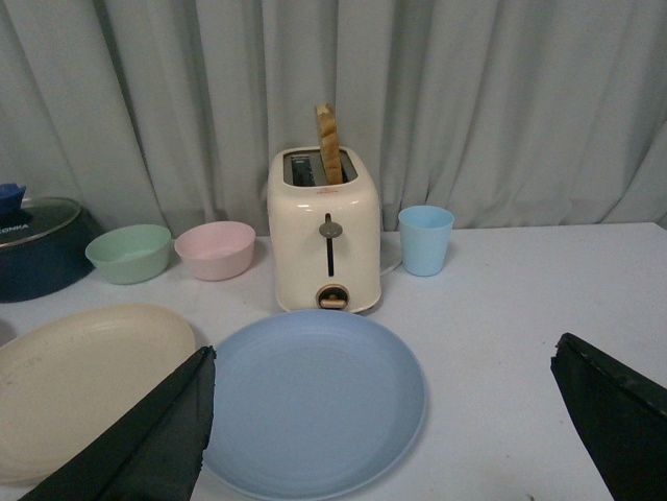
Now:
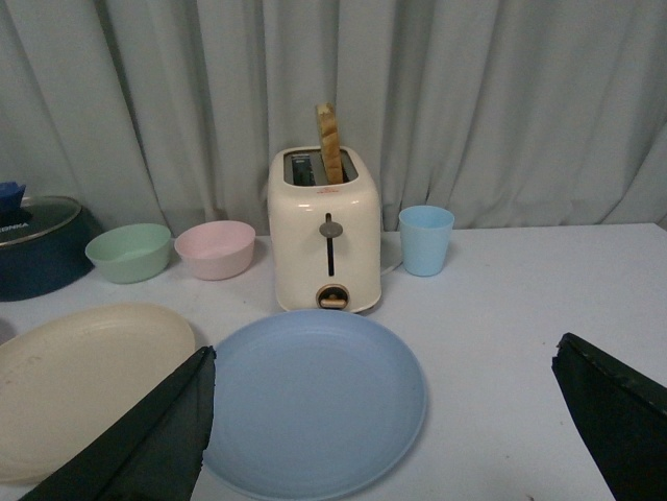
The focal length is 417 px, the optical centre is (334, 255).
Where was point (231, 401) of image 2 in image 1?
[232, 401]
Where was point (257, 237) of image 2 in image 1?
[257, 237]
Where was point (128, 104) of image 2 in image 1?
[128, 106]
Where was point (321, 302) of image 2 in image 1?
[321, 302]
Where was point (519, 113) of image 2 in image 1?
[518, 112]
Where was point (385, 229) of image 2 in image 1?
[384, 229]
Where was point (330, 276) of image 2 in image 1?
[330, 276]
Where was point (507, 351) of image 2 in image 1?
[506, 350]
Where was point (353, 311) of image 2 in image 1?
[353, 311]
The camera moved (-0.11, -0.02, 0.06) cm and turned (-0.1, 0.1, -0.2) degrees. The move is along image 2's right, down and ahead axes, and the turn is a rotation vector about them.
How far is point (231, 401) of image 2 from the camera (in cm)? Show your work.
In image 1: (232, 401)
Lens distortion: small
Without the rotation = (232, 401) rotated by (0.1, -0.1, 0.2) degrees = (231, 400)
Shift in y = 400 - 401 = -1 px, too small to triangulate
Depth ~ 40.7 cm
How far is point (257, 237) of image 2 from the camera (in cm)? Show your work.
In image 1: (257, 237)
Lens distortion: small
Without the rotation = (257, 237) rotated by (0.1, -0.1, 0.2) degrees = (256, 236)
Shift in x = 256 - 257 = -1 px, too small to triangulate
Depth ~ 71.2 cm
